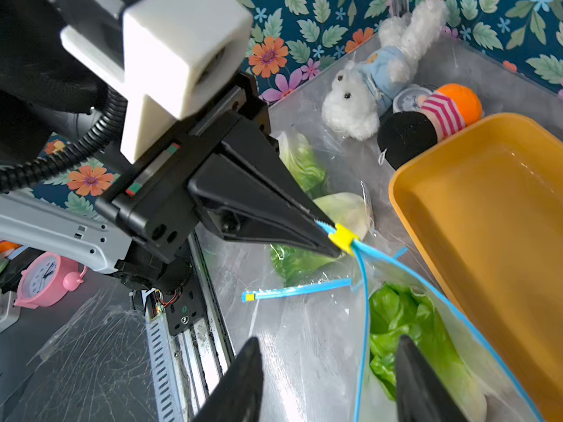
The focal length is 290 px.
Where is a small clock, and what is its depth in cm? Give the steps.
Location: (52, 276)
Edges: (21, 276), (74, 289)
Apparent span = √((74 - 21)² + (289 - 276)²) = 55 px
Real span ≈ 12.7 cm
Depth = focal length × real span / apparent span = 290 × 12.7 / 55 = 67.0 cm
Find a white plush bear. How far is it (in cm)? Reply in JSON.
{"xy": [367, 83], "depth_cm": 56.3}
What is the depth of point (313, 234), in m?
0.15
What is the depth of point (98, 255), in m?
0.42
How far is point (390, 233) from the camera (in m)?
0.51
